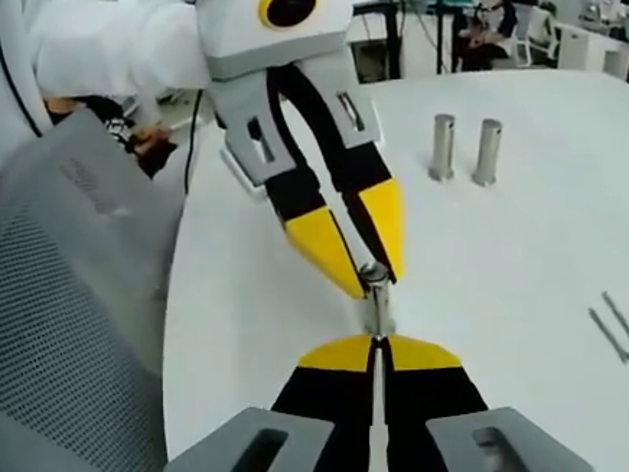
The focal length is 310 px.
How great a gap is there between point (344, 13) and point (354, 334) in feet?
0.59

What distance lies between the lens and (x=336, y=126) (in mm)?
145

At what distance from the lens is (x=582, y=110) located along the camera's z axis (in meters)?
0.36

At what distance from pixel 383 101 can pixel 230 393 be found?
0.46 metres

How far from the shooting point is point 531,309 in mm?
164

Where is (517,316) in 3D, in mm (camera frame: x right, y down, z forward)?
(129, 57, 164)

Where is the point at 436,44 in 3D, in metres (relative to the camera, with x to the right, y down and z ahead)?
(0.769, -1.257, 1.611)

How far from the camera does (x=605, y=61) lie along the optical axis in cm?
164.9

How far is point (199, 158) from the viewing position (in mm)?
419

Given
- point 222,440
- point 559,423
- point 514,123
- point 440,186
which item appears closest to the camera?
point 222,440

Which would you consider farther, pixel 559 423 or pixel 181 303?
pixel 181 303

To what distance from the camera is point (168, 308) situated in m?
0.23

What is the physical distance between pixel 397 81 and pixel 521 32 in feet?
7.18

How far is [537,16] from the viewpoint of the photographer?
5.637ft

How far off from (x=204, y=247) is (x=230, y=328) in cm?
9.6

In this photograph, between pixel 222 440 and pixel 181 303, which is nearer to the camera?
pixel 222 440

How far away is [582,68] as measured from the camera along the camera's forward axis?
5.666 feet

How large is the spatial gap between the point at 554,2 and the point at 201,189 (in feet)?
18.46

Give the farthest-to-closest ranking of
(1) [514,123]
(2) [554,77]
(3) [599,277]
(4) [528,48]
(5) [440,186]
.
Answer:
(4) [528,48]
(2) [554,77]
(1) [514,123]
(5) [440,186]
(3) [599,277]

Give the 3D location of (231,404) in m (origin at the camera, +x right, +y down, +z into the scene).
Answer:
(-0.054, 0.104, 0.164)

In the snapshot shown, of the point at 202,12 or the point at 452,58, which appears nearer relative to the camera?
the point at 202,12

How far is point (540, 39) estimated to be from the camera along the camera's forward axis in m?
1.94

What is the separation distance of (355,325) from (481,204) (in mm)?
161
